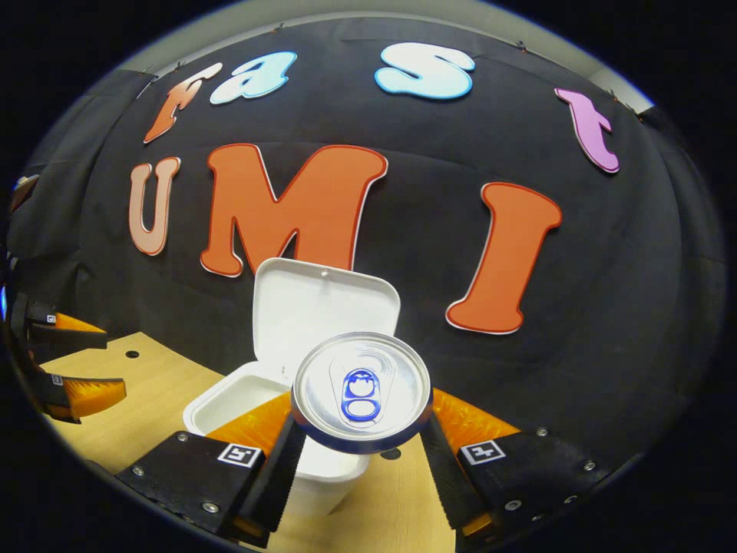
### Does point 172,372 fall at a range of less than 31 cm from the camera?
no

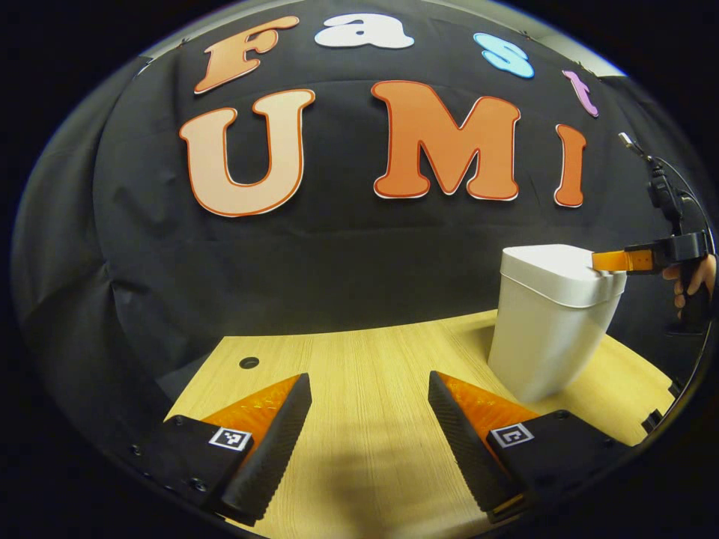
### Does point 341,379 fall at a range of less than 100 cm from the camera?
yes

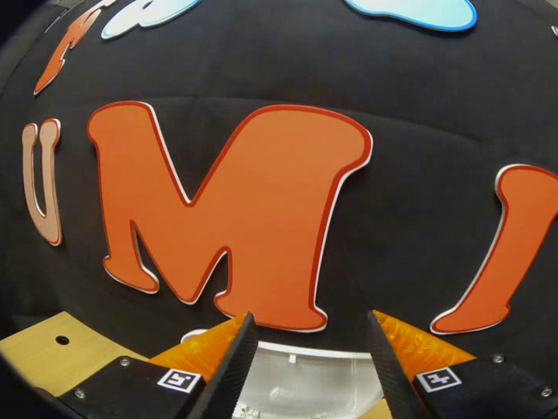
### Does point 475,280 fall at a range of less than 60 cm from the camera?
yes

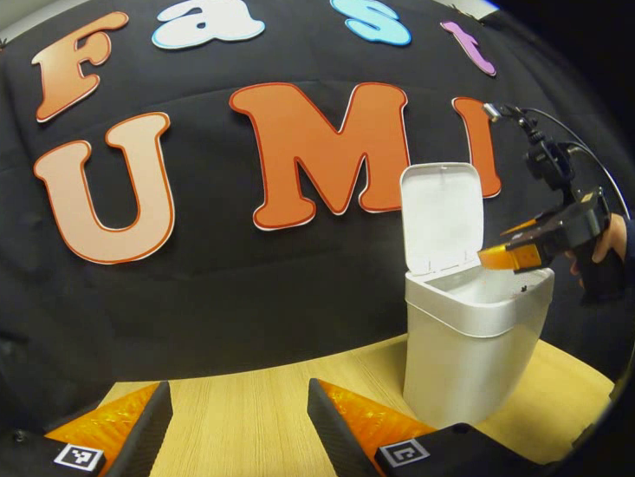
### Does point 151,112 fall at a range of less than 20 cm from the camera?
no

